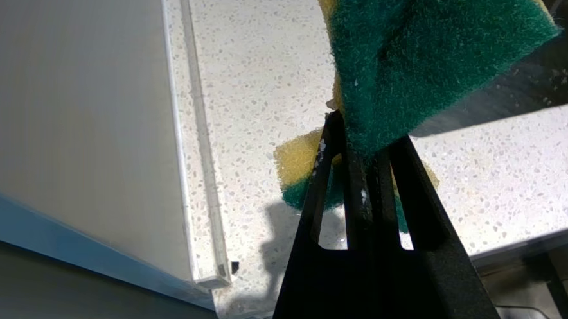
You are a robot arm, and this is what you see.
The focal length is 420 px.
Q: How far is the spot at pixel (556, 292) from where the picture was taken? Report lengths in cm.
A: 93.3
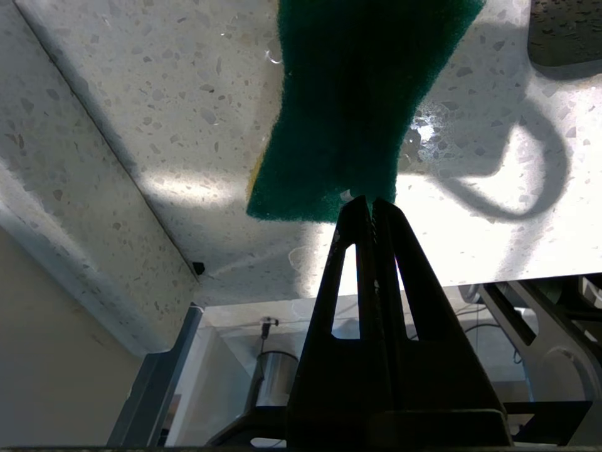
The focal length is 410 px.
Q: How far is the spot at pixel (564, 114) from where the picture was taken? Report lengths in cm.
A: 13.5
